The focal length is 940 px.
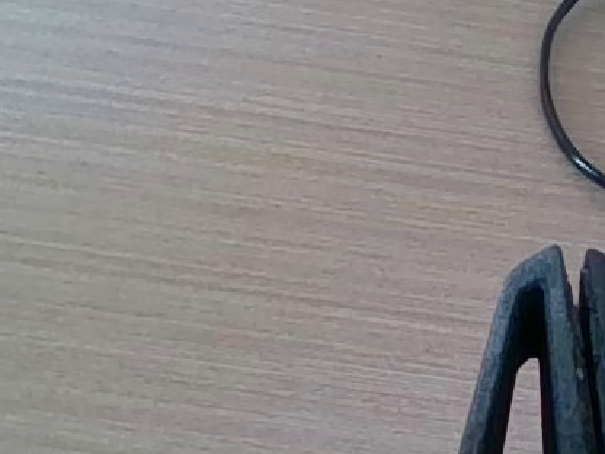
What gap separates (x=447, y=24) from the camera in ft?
1.18

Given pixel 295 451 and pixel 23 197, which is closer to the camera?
pixel 295 451

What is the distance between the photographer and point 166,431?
260mm

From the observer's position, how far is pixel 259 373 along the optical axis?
269mm

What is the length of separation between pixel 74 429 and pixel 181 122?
0.374 feet

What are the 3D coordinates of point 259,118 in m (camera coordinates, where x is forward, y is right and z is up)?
(0.331, -0.012, 0.036)

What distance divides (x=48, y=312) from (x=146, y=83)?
9.5cm

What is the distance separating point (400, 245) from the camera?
294mm

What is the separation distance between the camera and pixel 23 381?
10.73 inches

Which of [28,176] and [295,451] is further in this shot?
[28,176]

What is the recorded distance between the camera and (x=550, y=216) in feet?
0.98

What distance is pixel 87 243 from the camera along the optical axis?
30.1cm

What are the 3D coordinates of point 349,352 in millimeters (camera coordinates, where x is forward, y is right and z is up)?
(271, 14, -36)

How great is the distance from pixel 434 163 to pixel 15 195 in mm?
131

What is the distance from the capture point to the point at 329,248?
29.5 centimetres

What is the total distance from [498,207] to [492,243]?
0.051 feet

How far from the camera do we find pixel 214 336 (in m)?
0.28

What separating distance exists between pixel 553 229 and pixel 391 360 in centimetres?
7.1

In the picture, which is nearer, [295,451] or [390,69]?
[295,451]

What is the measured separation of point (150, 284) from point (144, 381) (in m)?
0.03

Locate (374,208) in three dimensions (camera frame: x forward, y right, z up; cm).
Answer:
(30.4, 2.4, 0.6)
